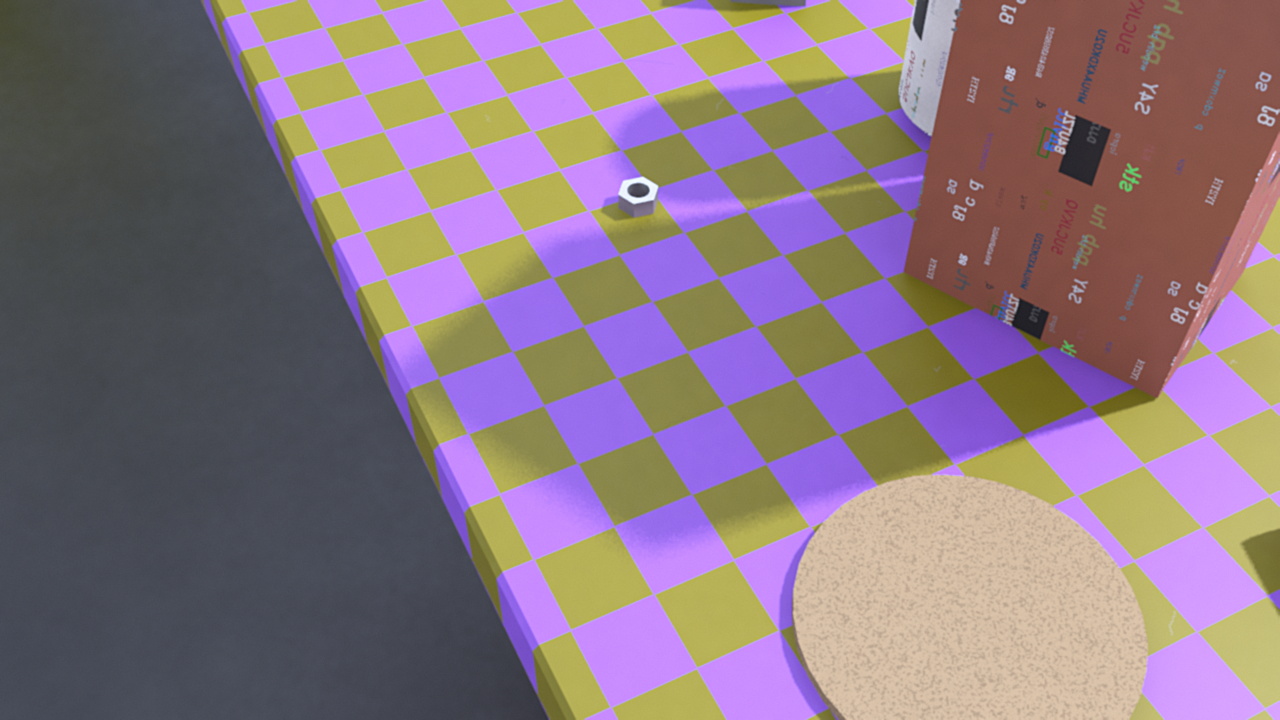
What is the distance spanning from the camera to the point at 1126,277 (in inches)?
15.30

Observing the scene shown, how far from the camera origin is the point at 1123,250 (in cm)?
38.3

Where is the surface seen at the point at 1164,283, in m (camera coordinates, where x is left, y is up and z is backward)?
(-0.153, 0.022, -0.381)

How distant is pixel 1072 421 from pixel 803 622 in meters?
0.12

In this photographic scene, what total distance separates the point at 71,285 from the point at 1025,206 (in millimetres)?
1294

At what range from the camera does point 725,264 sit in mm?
450

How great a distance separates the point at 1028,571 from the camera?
363 millimetres

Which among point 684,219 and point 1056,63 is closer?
point 1056,63

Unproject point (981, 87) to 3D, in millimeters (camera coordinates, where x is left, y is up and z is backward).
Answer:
(-99, 79, -380)

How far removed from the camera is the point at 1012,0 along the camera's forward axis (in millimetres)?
357

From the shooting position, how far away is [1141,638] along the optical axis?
0.35 metres

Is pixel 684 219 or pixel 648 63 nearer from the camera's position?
pixel 684 219

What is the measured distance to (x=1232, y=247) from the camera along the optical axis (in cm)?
37.5

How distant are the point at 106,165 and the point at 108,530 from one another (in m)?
0.55

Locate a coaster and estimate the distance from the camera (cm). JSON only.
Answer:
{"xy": [965, 609], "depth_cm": 35.5}

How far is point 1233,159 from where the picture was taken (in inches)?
13.53

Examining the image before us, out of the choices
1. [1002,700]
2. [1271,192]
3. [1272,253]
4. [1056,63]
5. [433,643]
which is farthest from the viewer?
[433,643]

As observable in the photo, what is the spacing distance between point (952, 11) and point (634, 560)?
0.22 metres
